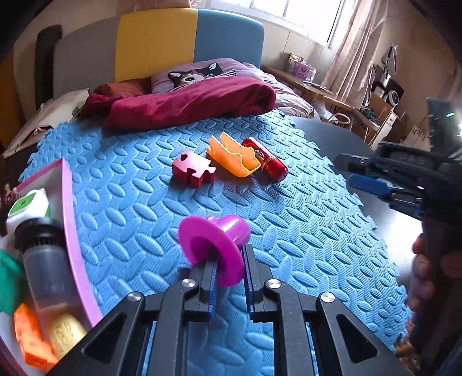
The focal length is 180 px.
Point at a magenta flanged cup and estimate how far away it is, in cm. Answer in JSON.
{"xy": [214, 245], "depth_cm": 10.2}
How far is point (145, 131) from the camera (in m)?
0.238
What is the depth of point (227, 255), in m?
0.094
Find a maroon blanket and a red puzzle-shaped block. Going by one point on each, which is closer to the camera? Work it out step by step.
Maroon blanket: at (184, 101), depth ~ 24.9 cm
Red puzzle-shaped block: at (193, 170), depth ~ 18.2 cm
Compare the depths: 18.2 < 24.9
Closer: red puzzle-shaped block
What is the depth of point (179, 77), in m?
0.540
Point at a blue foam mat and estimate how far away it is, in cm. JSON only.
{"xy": [289, 230], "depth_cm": 17.8}
